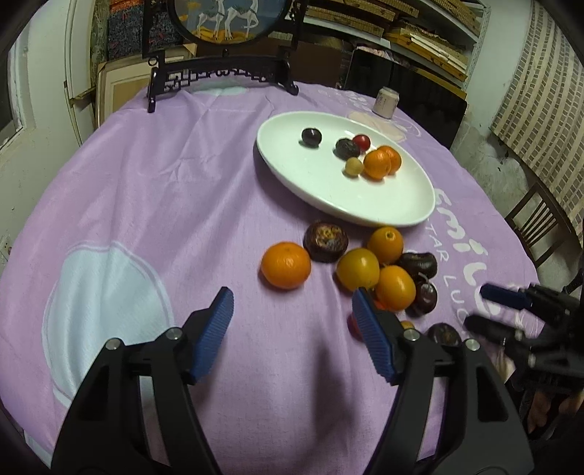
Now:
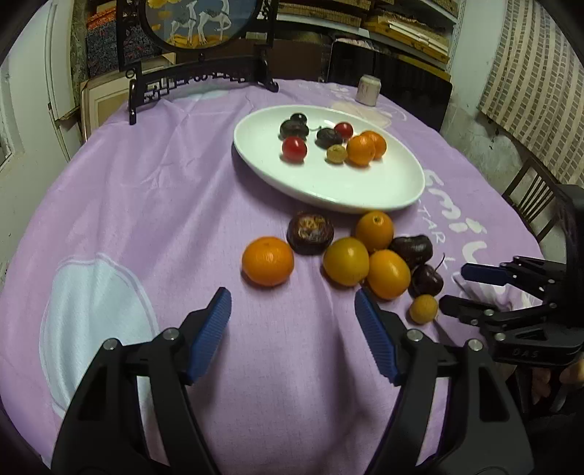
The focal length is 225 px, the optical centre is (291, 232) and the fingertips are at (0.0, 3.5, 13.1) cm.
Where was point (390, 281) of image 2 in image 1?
[397, 295]
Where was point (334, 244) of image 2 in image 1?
[348, 253]
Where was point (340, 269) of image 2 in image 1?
[353, 278]
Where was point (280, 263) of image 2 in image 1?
[299, 268]
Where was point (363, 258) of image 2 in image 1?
[375, 268]
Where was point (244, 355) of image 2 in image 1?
[257, 353]
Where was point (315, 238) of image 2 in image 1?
[331, 247]
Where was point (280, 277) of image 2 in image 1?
[297, 281]
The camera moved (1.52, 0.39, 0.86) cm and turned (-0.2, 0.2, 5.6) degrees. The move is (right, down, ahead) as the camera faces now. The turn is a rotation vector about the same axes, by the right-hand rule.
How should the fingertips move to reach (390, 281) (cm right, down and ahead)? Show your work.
Same point in image 1: (397, 295)
Lens distortion: too large to triangulate
Depth by eye ≈ 15.2 cm
Right of the camera ≈ 7.3 cm
Down from the camera ≈ 3.7 cm
From the fingertips = (right, down, depth) - fingertips = (7.3, 3.7, 15.2) - (0.0, 3.5, 13.1) = (7.3, 0.2, 2.1) cm
Would the fingertips close on that exact spot? no
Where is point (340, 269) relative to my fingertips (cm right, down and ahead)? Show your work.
Same point in image 1: (353, 278)
Lens distortion: too large to triangulate
Depth by eye ≈ 15.6 cm
Right of the camera ≈ 3.5 cm
Down from the camera ≈ 2.7 cm
From the fingertips = (right, down, depth) - fingertips = (3.5, 2.7, 15.6) - (0.0, 3.5, 13.1) = (3.5, -0.8, 2.5) cm
Would the fingertips close on that exact spot? no
